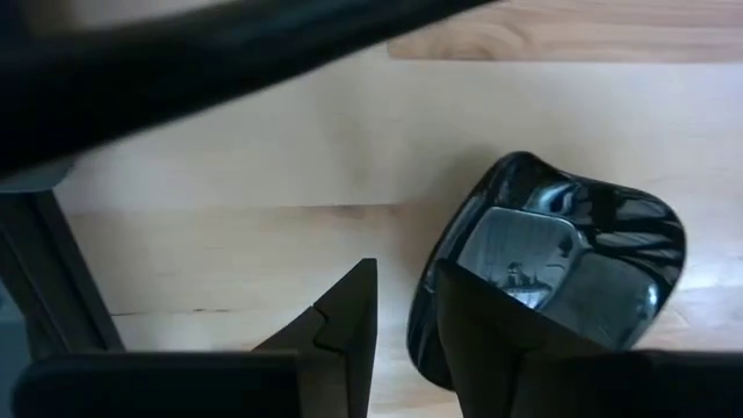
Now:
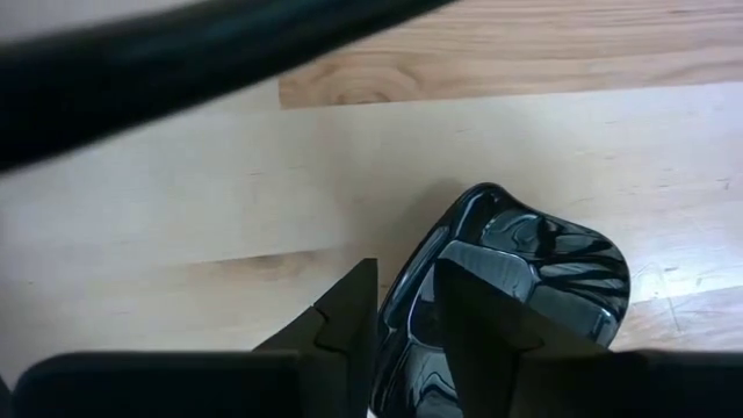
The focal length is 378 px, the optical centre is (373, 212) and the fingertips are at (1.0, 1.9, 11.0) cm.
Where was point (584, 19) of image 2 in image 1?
out of view
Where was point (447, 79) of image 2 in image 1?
[551, 40]
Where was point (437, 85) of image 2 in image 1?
[540, 45]
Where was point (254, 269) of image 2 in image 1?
[335, 217]
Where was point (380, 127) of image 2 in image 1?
[478, 85]
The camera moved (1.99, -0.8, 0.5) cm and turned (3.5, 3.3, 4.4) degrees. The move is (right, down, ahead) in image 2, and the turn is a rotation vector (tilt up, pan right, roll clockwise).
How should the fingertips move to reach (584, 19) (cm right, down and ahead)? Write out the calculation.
In image 1: out of view, so can't triangulate
Depth ≈ 10.8 cm
Right of the camera = (x - centre x) * depth / focal length = (584 - 373) * 10.8 / 378 = 6.0 cm
Down from the camera = (y - centre y) * depth / focal length = (19 - 212) * 10.8 / 378 = -5.5 cm
From the fingertips = (right, down, depth) - fingertips = (6.0, -5.5, 10.8) - (1.0, 1.9, 11.0) = (5.0, -7.4, -0.2) cm
Between the fingers? no
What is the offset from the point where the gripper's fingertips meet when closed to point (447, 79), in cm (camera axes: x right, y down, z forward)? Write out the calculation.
In image 1: (551, 40)
Lens distortion: small
Without the rotation = (551, 40) rotated by (-3.5, -3.3, -4.4) degrees = (509, 59)
Parallax in x = 509 - 447 = 62 px
Pixels from centre = 509 - 373 = 136 px
Depth = (focal length * move right - pixels from centre * move ahead) / parallax = (378 * 1.99 - 136 * 0.5) / 62 = (752.22 - 68) / 62 = 684.22 / 62 = 11.0 cm
Right of the camera = (x - centre x) * depth / focal length = (447 - 373) * 11.0 / 378 = 2.2 cm
Down from the camera = (y - centre y) * depth / focal length = (79 - 212) * 11.0 / 378 = -3.9 cm
From the fingertips = (right, down, depth) - fingertips = (2.2, -3.9, 11.0) - (1.0, 1.9, 11.0) = (1.2, -5.8, 0.0) cm
Between the fingers? no
